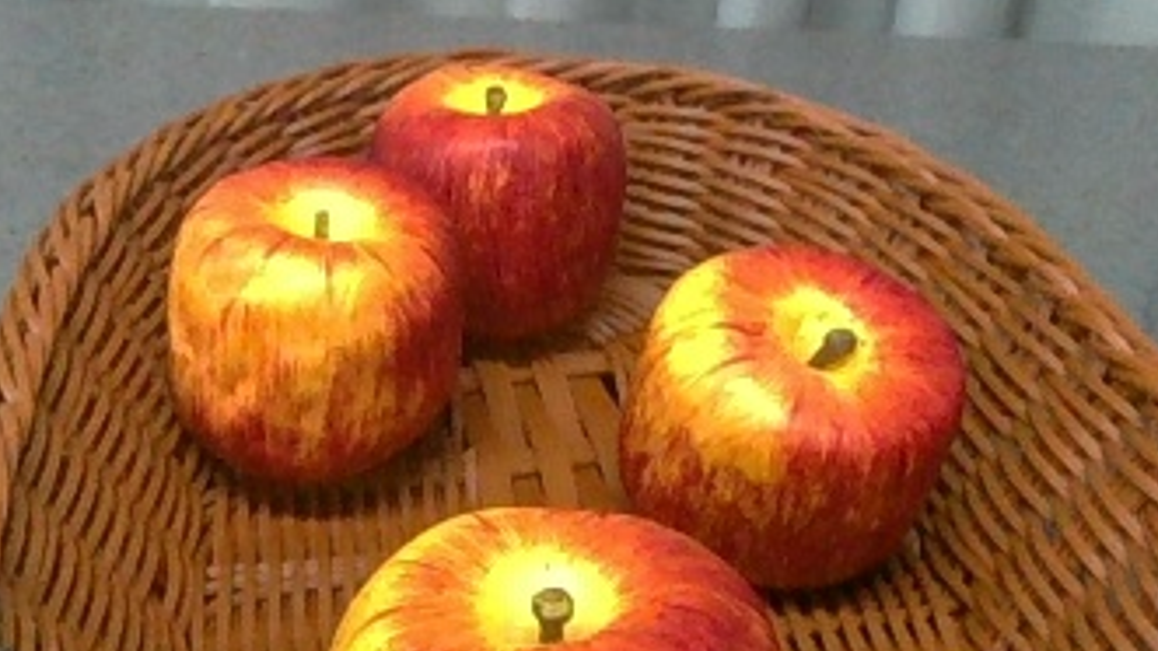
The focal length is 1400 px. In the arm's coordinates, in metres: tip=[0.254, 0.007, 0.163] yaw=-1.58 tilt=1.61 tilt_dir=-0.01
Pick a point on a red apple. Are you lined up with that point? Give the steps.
Red apple: pixel (512, 145)
Spot straight below the gripper: below the picture
Offset right in the picture ≈ 0.014 m
Offset up in the picture ≈ 0.238 m
Picture right, in the arm's axes = (cos(yaw), sin(yaw)) = (cos(-1.58), sin(-1.58)) = (-0.009, -1.000)
Picture up, in the arm's axes = (-sin(yaw), cos(yaw)) = (1.000, -0.009)
Move = offset right * picture right + offset up * picture up = 0.014 * (-0.009, -1.000) + 0.238 * (1.000, -0.009) = (0.238, -0.016) m
Goal = tip + move = (0.254, 0.007) + (0.238, -0.016) = (0.492, -0.009) m
Length of the move = sqrt(0.238^2 + (-0.016)^2) = 0.239 m
Lined up (within 0.02 m)? 0.239 >= 0.02, so no
